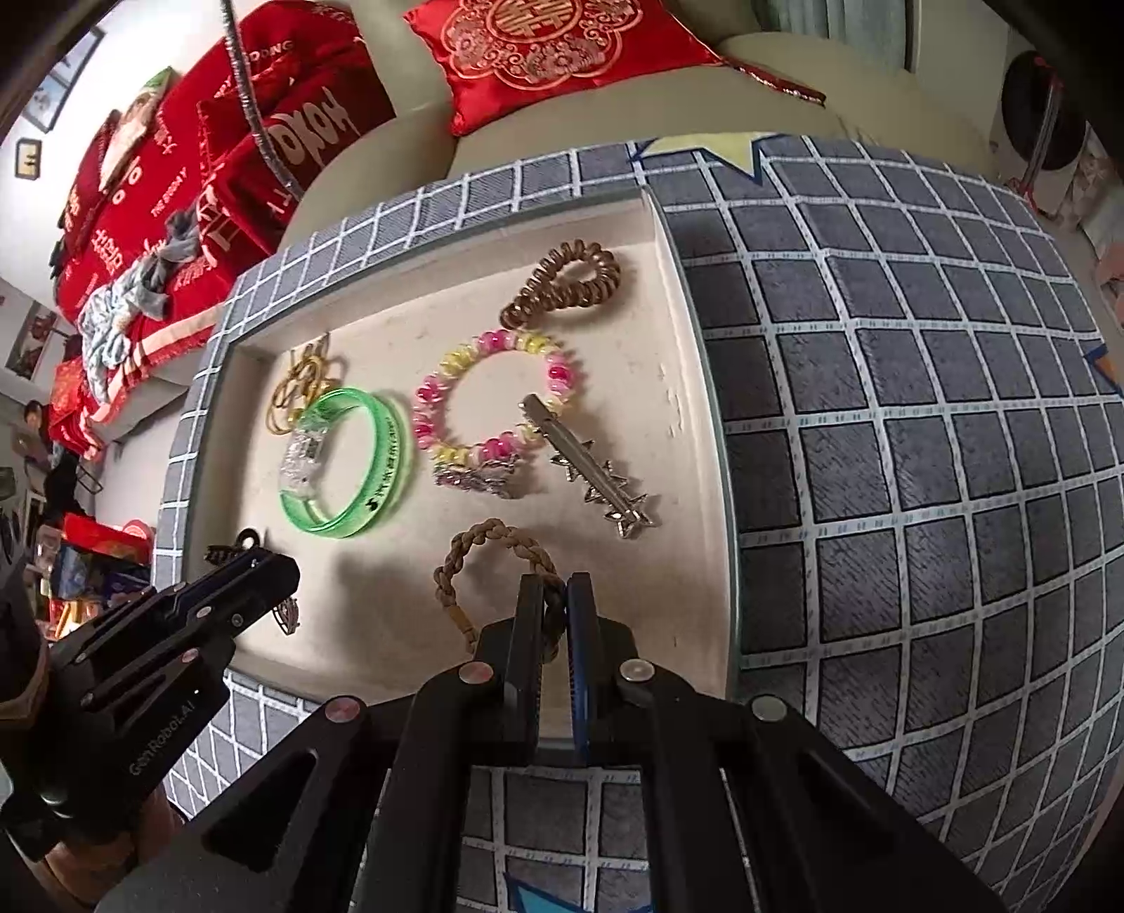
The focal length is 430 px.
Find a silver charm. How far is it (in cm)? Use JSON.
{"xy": [606, 489], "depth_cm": 15.3}
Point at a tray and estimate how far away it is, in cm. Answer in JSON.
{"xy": [372, 635], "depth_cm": 17.3}
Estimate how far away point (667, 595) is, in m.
0.143
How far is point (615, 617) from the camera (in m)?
0.146
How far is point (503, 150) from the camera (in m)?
0.426
